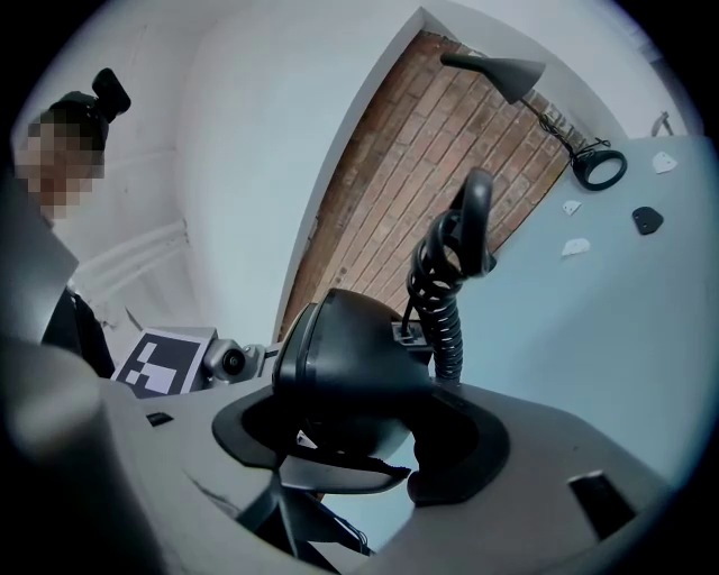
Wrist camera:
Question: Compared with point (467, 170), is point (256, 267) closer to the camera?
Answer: No

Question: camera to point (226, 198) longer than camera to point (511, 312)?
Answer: Yes

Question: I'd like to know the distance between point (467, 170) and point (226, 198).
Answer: Around 111.1 cm.

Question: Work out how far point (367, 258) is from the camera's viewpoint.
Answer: Around 73.0 cm.

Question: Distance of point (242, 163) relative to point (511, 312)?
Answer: That's roughly 110.4 cm.

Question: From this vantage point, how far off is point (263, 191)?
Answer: Somewhere near 60.7 cm.

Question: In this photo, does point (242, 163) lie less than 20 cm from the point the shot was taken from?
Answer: No

